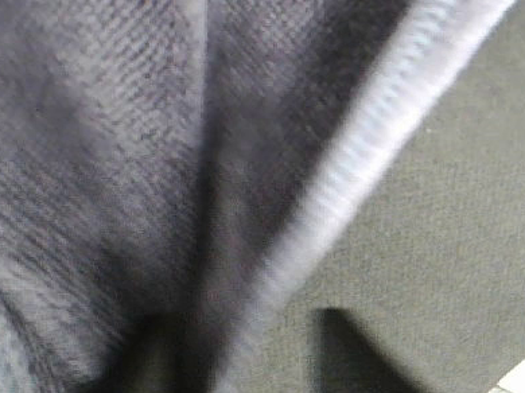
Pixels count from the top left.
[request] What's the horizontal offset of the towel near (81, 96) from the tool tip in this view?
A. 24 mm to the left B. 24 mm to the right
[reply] A.
